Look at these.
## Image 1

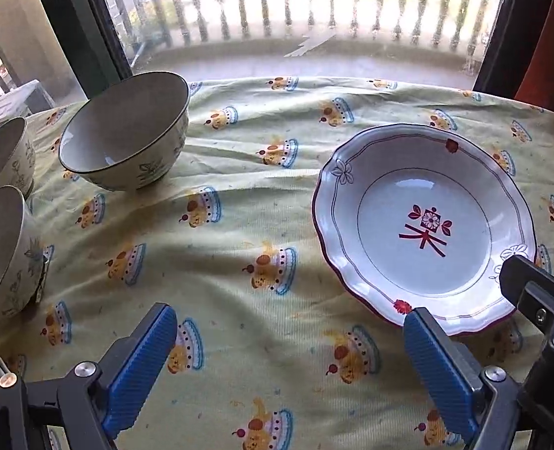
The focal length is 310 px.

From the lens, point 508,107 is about 29.0cm away.
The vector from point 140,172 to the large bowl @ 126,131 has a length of 8.0cm.
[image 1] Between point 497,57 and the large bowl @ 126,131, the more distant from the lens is point 497,57.
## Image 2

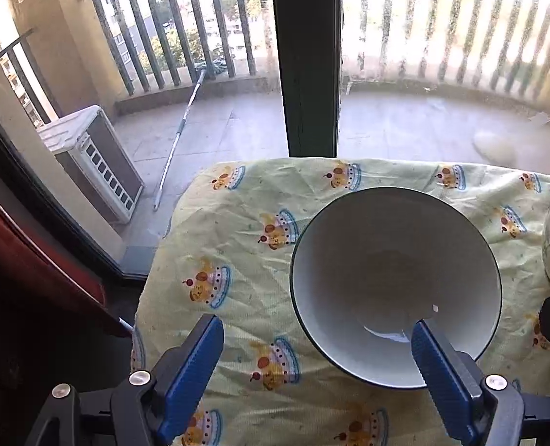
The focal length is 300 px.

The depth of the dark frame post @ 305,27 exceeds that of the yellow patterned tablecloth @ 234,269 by 5.9cm.
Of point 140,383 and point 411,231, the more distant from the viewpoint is point 411,231.
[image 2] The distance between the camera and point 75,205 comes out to 87.4cm.
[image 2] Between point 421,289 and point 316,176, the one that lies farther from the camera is point 316,176.
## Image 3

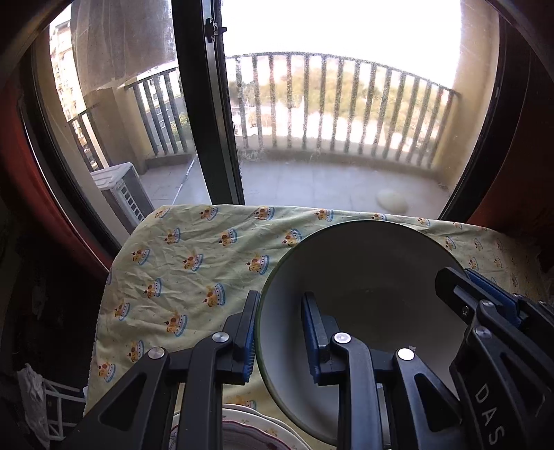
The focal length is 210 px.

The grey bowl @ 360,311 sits 12.3cm from the camera.
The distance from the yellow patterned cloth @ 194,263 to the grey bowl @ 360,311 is 29.7cm.
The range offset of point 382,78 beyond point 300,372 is 24.2cm.
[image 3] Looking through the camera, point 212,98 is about 35.8cm away.
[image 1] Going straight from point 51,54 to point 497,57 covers 259.4cm.
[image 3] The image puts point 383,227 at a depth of 11.6cm.
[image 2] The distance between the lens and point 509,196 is 24.6cm.
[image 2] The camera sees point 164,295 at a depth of 22.0cm.
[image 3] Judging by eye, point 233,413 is 17.0cm from the camera.
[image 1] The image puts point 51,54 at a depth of 156.2cm.
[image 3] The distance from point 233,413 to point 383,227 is 23.0cm.
